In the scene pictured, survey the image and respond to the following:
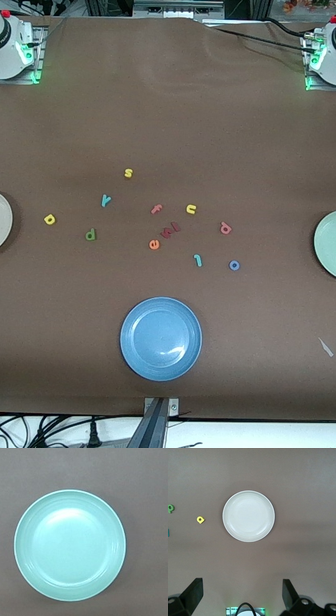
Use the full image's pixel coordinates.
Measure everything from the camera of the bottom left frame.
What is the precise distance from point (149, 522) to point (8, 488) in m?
0.263

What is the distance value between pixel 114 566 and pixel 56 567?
0.351 feet

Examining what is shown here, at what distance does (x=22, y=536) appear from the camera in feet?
1.817

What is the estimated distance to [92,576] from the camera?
1.875ft

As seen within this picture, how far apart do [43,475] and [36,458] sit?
0.103ft

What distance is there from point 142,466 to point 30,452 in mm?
199

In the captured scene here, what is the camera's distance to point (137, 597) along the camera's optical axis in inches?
22.96

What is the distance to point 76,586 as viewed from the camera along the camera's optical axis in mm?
566

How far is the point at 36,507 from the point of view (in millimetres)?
551

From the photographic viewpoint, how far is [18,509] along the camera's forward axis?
1.859ft

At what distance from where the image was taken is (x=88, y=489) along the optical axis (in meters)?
0.572

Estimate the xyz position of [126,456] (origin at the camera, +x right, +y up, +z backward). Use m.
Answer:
(0.073, 0.131, -0.573)

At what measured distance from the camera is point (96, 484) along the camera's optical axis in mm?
573

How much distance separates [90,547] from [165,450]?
0.217 m

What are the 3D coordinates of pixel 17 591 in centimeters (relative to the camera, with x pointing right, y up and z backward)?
(-12.6, -11.2, -57.1)

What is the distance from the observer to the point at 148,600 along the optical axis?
1.918 feet

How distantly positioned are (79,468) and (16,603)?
275 millimetres

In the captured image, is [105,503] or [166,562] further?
[166,562]

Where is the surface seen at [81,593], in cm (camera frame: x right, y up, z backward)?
(-0.5, -11.3, -55.7)
